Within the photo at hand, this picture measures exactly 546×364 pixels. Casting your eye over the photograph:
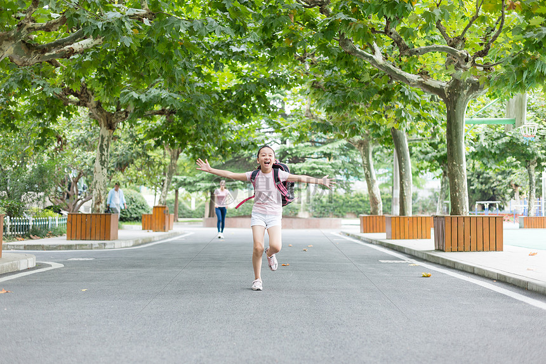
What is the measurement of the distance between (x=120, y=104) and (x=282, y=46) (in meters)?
6.45

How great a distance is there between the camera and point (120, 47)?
9.62 metres

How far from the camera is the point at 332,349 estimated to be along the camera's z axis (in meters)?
4.16

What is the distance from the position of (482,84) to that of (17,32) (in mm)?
8994

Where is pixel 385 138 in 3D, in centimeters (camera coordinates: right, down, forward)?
(421, -164, 2012)

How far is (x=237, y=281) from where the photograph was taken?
794cm

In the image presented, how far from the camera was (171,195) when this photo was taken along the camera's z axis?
58.6m

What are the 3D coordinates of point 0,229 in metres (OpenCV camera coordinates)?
(-4.76, 0.83, 9.41)

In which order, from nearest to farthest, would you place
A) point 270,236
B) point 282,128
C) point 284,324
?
point 284,324, point 270,236, point 282,128

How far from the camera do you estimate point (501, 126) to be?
90.1 ft

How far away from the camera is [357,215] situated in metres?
47.4

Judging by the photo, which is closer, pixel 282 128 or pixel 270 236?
pixel 270 236

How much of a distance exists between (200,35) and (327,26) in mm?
2687

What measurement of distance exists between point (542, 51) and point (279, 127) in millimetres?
12944

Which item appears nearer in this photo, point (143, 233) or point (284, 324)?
point (284, 324)

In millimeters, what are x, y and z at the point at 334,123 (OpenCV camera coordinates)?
(2051, -1935, 17828)

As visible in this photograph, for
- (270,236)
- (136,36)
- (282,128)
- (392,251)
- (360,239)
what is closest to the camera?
(270,236)

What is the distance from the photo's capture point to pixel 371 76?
508 inches

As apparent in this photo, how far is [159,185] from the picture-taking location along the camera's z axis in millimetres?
39094

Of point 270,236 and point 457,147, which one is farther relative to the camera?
point 457,147

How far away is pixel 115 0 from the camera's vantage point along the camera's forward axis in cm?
1100

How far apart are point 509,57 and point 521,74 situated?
0.46 meters

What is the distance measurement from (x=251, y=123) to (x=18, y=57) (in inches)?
564
